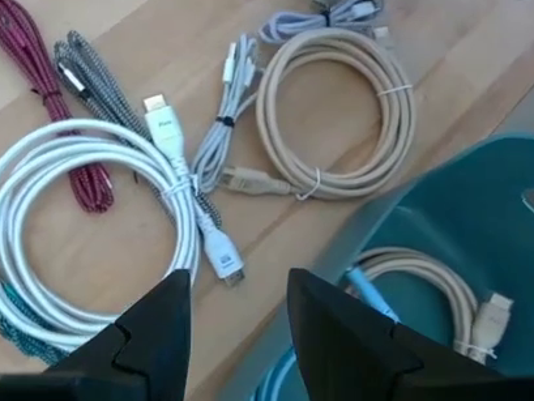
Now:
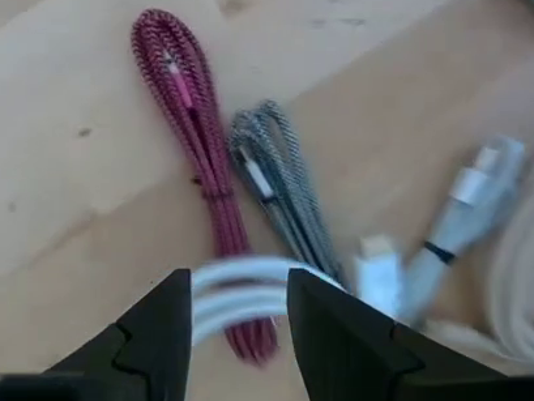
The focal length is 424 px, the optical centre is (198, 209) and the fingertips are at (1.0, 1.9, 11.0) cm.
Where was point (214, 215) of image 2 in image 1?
[48, 107]
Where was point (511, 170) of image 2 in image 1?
[247, 53]
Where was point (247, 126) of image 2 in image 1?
[60, 49]
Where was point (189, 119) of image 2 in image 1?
[24, 53]
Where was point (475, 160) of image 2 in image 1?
[228, 52]
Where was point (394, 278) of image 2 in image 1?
[173, 122]
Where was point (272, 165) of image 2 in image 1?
[82, 71]
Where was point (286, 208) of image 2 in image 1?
[97, 97]
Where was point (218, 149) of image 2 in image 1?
[46, 69]
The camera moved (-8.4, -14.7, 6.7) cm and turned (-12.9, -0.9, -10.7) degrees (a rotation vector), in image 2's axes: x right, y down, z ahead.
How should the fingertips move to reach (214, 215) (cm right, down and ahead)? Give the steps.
Match in image 1: (48, 107)
Lens distortion: small
Without the rotation = (48, 107) rotated by (12.9, 0.9, 10.7) degrees = (75, -29)
Disparity in y = -29 - 215 = -244 px
Pixels from centre = -29 - 209 = -238 px
Depth = (focal length * move down - pixels from centre * move ahead) / disparity = (424 * (-14.7) - (-238) * 6.7) / (-244) = (-6232.8 - (-1594.6)) / (-244) = -4638.2 / (-244) = 19.0 cm
Right of the camera = (x - centre x) * depth / focal length = (214 - 198) * 19.0 / 424 = 0.7 cm
Down from the camera = (y - centre y) * depth / focal length = (215 - 209) * 19.0 / 424 = 0.3 cm
Offset = (right, down, depth) - fingertips = (0.7, 0.3, 19.0) - (1.0, 1.9, 11.0) = (-0.3, -1.6, 8.0) cm
Is that point where the fingertips would close? no
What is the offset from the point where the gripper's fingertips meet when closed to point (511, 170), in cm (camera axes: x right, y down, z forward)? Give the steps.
Match in image 1: (247, 53)
Lens distortion: small
Without the rotation = (247, 53) rotated by (12.9, 0.9, 10.7) degrees = (301, -53)
Disparity in y = -53 - 170 = -223 px
Pixels from centre = -53 - 209 = -262 px
Depth = (focal length * move down - pixels from centre * move ahead) / disparity = (424 * (-14.7) - (-262) * 6.7) / (-223) = (-6232.8 - (-1755.4)) / (-223) = -4477.4 / (-223) = 20.1 cm
Right of the camera ≈ 15.1 cm
Down from the camera ≈ -1.9 cm
Offset = (right, down, depth) - fingertips = (15.1, -1.9, 20.1) - (1.0, 1.9, 11.0) = (14.1, -3.8, 9.1) cm
Is that point where the fingertips would close? no
